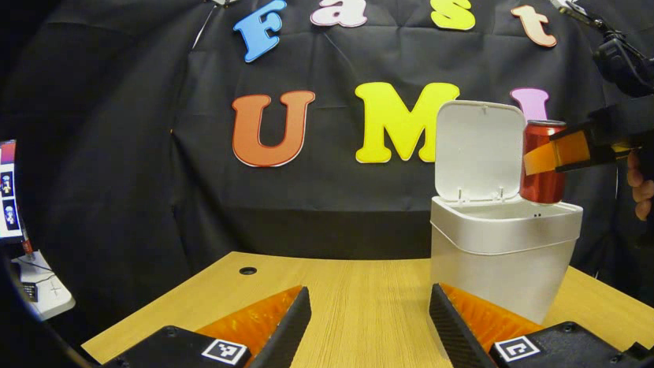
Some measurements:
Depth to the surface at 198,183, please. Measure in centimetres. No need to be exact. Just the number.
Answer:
81
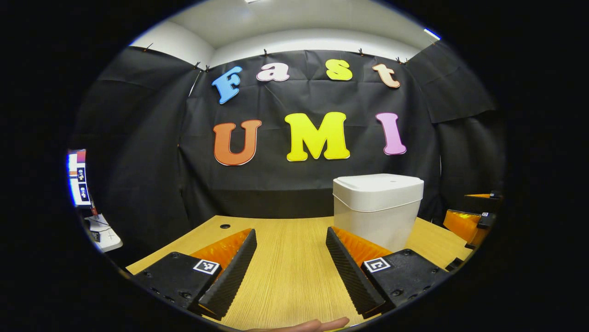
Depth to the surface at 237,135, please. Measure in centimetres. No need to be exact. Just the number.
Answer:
73
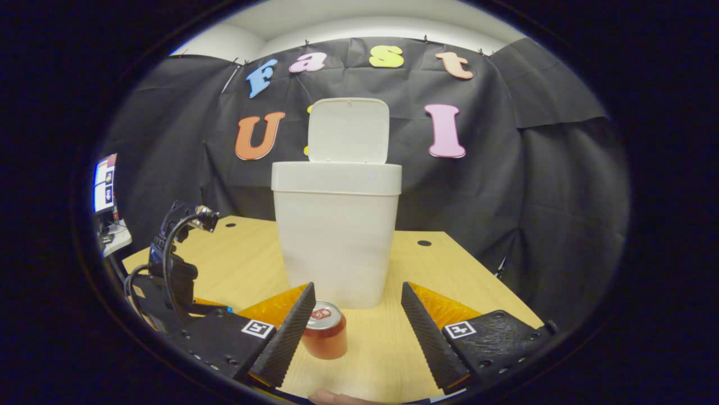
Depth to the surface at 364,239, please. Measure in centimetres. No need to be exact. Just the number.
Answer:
26
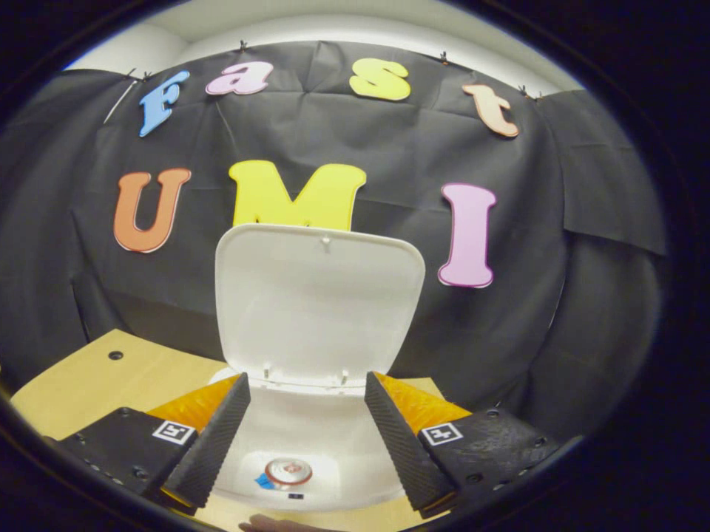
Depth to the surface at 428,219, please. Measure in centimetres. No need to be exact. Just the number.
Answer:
56
